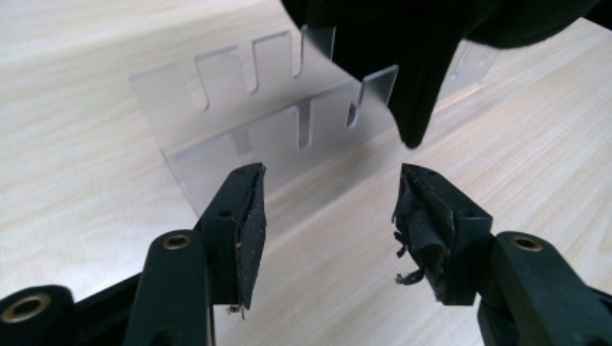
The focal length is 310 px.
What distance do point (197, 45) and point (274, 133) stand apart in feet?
0.679

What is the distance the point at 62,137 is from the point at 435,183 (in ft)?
0.870

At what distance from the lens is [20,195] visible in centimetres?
20.4

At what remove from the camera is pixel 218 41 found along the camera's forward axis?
327 mm

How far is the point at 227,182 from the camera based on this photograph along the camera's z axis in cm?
9.2

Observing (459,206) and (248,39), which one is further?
(248,39)

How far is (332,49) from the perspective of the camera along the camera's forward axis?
0.246 metres

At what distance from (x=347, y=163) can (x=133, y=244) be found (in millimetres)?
156

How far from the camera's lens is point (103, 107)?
10.10 inches

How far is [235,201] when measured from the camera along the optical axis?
0.081 m

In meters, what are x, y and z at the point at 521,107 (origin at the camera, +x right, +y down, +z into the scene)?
(0.213, -0.065, 0.307)

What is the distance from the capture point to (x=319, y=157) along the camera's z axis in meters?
0.229

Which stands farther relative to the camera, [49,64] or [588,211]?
[49,64]

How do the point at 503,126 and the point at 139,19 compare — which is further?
the point at 139,19

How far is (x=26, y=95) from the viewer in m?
0.257

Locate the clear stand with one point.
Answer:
(274,123)

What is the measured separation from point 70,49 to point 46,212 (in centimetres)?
18.4

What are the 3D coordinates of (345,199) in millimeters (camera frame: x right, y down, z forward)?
(28, 19, 225)
